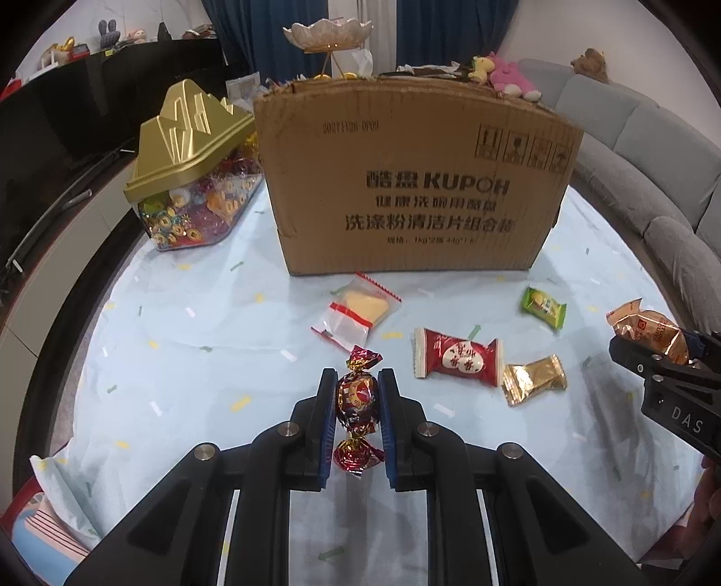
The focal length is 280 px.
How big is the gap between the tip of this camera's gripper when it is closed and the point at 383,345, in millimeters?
65

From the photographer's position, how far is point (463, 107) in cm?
12.4

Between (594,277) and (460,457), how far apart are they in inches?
11.92

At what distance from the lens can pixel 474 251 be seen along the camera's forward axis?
0.216 m

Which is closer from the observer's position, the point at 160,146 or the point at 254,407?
the point at 254,407

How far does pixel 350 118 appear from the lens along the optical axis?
13.3cm

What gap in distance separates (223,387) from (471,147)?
0.232m

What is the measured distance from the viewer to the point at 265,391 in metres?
0.173

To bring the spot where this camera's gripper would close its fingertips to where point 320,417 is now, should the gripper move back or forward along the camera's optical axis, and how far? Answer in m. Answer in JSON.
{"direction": "back", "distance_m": 0.049}

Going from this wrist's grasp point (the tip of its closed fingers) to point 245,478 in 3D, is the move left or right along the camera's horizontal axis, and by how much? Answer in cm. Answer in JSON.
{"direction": "left", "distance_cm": 2.7}

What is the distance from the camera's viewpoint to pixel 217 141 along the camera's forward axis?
24.0 cm

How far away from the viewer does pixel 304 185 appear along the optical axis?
16.8cm

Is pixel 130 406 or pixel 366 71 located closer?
pixel 130 406

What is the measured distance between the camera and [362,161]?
0.510ft

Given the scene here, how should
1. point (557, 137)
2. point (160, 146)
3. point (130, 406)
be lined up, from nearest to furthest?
point (557, 137) → point (130, 406) → point (160, 146)

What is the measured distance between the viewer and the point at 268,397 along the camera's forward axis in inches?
6.69

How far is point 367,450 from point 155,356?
19.8 centimetres

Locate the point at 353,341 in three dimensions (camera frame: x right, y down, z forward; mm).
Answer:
(-3, 25, 192)

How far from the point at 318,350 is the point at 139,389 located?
158mm

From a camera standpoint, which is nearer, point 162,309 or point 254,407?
point 254,407

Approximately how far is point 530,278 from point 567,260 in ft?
0.255

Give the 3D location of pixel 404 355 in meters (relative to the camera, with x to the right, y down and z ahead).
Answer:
(0.032, 0.034, 0.187)

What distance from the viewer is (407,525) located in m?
0.117

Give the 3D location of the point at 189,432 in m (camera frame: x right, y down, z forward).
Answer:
(-0.116, 0.087, 0.152)

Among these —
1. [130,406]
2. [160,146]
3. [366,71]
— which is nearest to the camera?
[130,406]

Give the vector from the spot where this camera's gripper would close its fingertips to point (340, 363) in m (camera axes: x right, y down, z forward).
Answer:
(-0.011, 0.004, 0.054)

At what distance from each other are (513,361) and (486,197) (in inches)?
4.78
